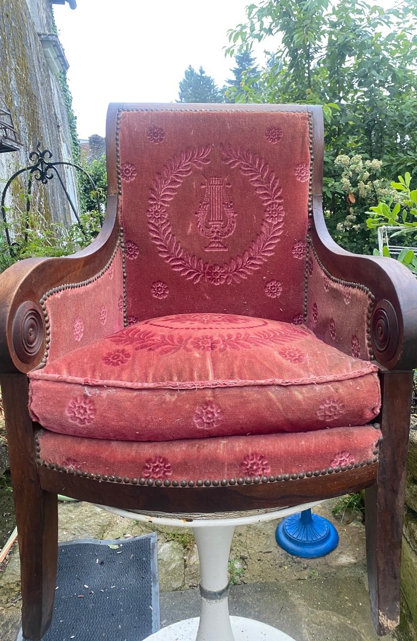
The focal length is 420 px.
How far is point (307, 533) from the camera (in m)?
1.272
